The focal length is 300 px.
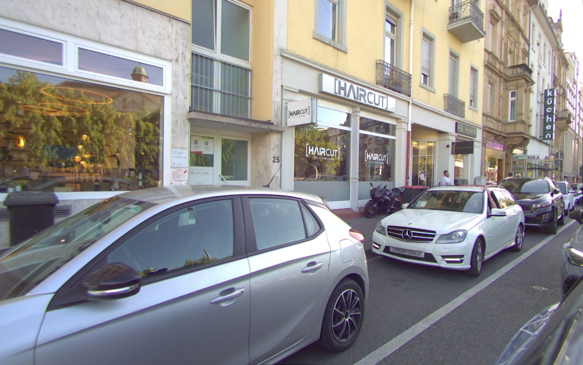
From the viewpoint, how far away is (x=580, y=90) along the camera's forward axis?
50387mm

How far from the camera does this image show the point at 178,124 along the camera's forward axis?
6.10m

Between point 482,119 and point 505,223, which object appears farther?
point 482,119

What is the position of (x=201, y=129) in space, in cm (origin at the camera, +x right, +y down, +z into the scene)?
(-211, -118, 737)

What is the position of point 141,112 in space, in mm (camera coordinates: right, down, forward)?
(-3789, -1677, 7848)

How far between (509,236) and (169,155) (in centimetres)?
692

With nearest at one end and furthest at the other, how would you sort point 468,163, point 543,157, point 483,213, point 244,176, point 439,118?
point 483,213, point 244,176, point 439,118, point 468,163, point 543,157

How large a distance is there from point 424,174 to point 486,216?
10.8 m

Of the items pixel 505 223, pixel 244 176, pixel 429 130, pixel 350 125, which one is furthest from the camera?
pixel 429 130

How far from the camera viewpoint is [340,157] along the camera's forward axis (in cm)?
977

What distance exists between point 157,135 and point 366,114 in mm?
7029

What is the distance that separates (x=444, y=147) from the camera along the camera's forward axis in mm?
15355

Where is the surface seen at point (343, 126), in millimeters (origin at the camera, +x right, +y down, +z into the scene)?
(1851, -1651, 9902)

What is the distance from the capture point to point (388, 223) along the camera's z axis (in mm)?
5512

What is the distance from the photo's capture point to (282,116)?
7975 millimetres

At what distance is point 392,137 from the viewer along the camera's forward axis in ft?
39.5

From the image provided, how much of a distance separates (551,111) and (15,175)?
129 feet

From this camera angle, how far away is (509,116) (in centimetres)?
2111

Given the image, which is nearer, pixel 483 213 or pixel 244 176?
pixel 483 213

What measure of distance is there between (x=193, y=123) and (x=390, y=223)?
15.8 feet

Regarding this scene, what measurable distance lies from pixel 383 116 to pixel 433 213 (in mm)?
6733

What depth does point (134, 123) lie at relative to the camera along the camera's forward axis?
27.3 ft

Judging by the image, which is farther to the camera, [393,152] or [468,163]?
[468,163]
